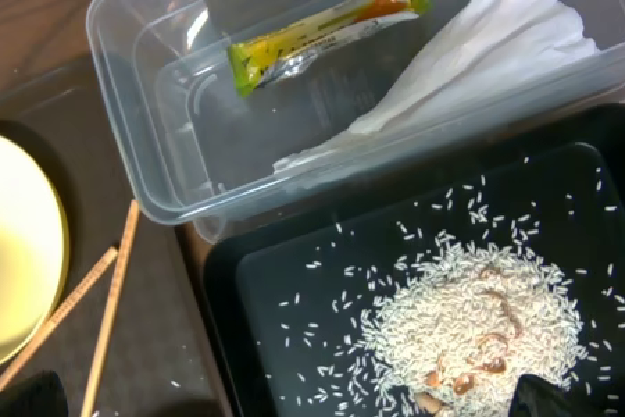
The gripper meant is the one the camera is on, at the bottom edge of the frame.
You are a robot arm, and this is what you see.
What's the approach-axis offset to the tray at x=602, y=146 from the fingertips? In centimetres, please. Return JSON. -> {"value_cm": 20.7}
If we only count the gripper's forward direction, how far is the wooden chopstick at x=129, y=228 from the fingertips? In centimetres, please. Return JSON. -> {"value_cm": 23.6}
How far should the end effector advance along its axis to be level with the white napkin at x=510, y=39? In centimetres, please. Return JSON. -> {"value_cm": 23.5}
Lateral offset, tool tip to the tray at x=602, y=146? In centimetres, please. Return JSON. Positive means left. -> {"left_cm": -19.6}
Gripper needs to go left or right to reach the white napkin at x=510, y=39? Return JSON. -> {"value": "right"}
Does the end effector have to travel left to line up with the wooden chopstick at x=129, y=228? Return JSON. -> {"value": true}
